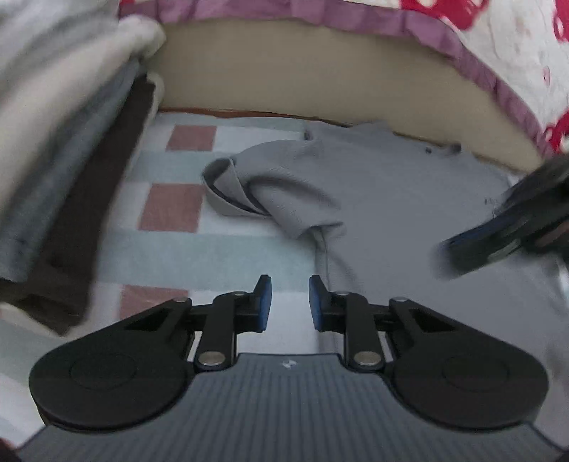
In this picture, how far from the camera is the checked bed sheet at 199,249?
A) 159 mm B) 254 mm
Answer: B) 254 mm
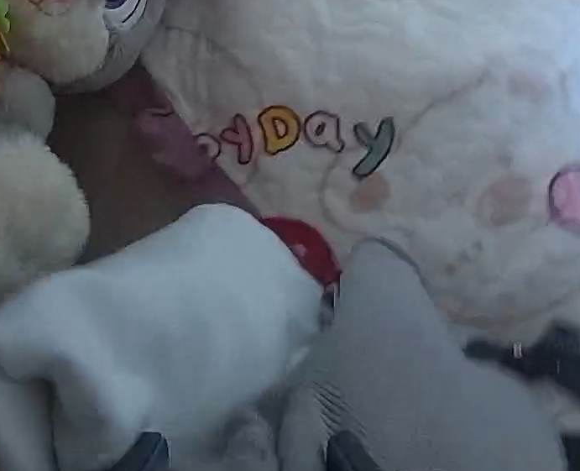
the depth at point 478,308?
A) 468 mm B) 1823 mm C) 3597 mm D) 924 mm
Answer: A) 468 mm
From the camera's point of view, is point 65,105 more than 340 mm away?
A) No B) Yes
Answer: B) Yes
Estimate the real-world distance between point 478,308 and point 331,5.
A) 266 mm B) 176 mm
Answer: A) 266 mm
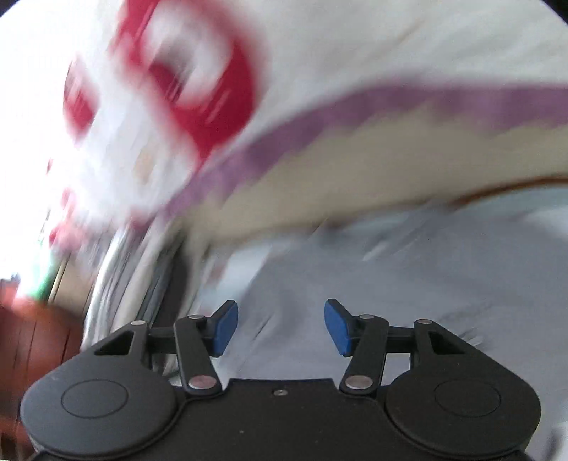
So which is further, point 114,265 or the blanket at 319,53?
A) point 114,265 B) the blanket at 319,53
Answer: A) point 114,265
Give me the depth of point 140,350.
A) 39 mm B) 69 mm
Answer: B) 69 mm
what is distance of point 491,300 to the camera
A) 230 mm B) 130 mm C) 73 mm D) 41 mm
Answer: A) 230 mm
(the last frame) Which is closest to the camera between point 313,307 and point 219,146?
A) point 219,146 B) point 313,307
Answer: A) point 219,146
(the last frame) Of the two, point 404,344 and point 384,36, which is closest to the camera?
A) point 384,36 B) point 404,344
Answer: B) point 404,344
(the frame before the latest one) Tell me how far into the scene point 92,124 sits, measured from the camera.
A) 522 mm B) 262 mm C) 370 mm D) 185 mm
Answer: A) 522 mm
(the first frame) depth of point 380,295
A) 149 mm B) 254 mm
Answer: B) 254 mm
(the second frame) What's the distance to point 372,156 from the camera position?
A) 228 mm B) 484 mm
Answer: B) 484 mm
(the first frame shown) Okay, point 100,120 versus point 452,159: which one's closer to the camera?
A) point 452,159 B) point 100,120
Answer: B) point 100,120
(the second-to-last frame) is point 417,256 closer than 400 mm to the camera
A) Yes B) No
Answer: B) No
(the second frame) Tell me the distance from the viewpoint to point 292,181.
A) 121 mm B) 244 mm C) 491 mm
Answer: C) 491 mm
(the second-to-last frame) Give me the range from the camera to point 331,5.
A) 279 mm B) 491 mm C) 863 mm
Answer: B) 491 mm
